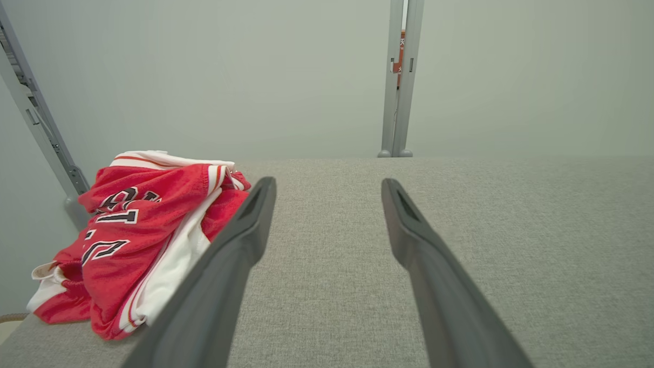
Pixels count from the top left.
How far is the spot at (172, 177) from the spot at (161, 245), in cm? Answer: 6.7 cm
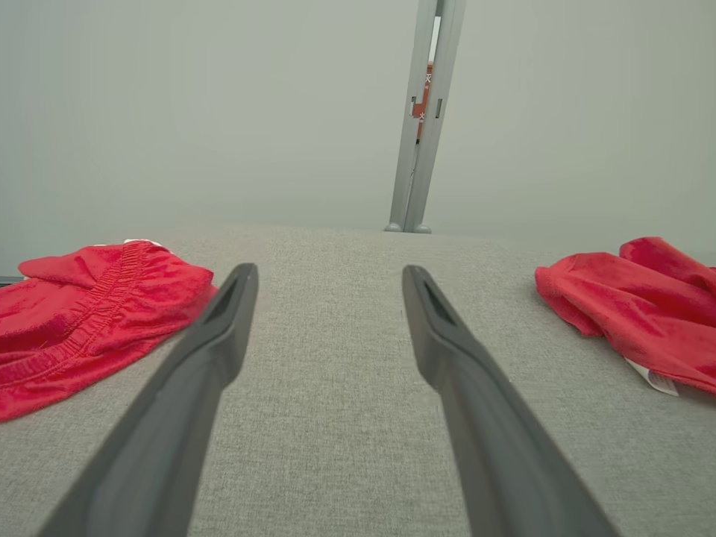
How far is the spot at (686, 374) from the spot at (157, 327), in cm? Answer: 36.9 cm
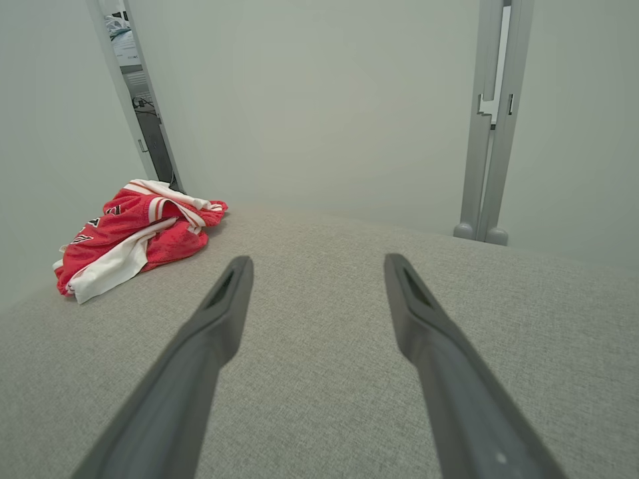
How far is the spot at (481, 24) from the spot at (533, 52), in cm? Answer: 9.6 cm
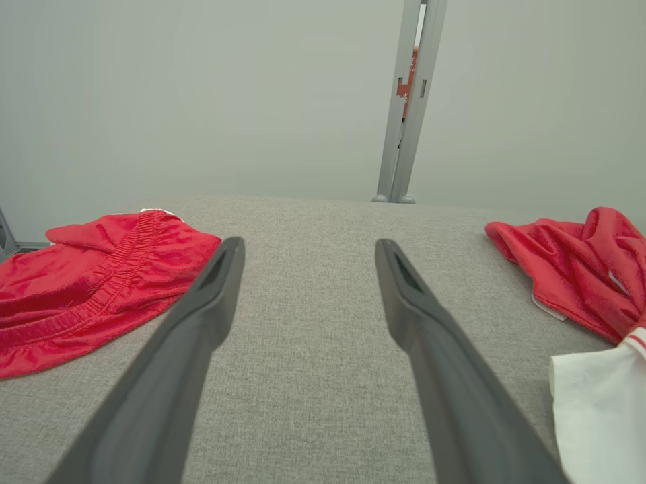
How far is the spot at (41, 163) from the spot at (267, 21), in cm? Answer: 60.8 cm
